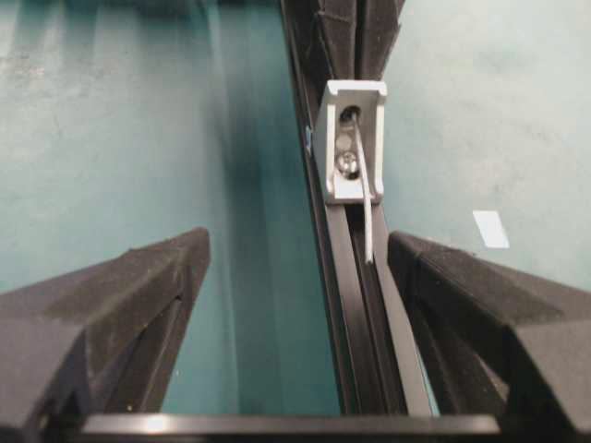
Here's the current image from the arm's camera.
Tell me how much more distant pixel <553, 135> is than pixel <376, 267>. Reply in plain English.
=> Pixel <553, 135> is 0.097m farther back.
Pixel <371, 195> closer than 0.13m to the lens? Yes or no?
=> no
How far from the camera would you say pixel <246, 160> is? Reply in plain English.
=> 0.240m.
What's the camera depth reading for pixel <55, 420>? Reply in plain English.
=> Pixel <55, 420> sits about 0.085m away.
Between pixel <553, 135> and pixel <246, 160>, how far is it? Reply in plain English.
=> ~0.147m
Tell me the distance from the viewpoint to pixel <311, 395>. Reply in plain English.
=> That's 0.186m.
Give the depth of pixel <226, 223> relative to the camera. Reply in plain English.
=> It's 0.220m away.
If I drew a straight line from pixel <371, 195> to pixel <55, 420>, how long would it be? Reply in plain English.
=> 0.125m or so.
